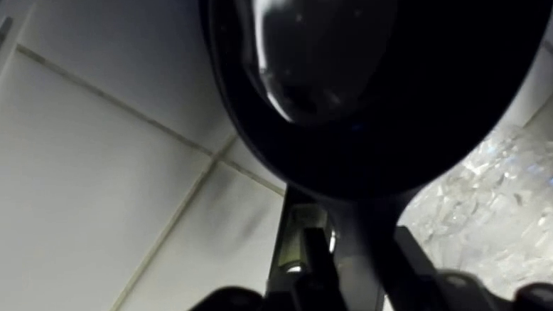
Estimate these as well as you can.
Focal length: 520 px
<question>Camera distance of the point at <342, 224>? Tell me briefly.</question>
<answer>That's 145 millimetres.</answer>
<question>Camera distance of the point at <22, 89>? Tell me briefly.</question>
<answer>That's 178 millimetres.</answer>
<question>Camera distance of the point at <519, 290>? Tell me briefly.</question>
<answer>That's 123 millimetres.</answer>
<question>Camera distance of the point at <440, 280>? Tell me briefly.</question>
<answer>That's 127 millimetres.</answer>
<question>Camera distance of the point at <119, 12>? Tell me briefly.</question>
<answer>That's 176 millimetres.</answer>
<question>Camera distance of the point at <189, 129>? Tell me briefly.</question>
<answer>That's 198 millimetres.</answer>
<question>How far does the point at <26, 72> lie from the point of view of this shot? Tell me briefly.</question>
<answer>Close to 176 millimetres.</answer>
<question>I need the actual distance from the point at <26, 72> to the point at <342, 224>, not the on-screen one. Tell me briefly.</question>
<answer>approx 117 millimetres</answer>
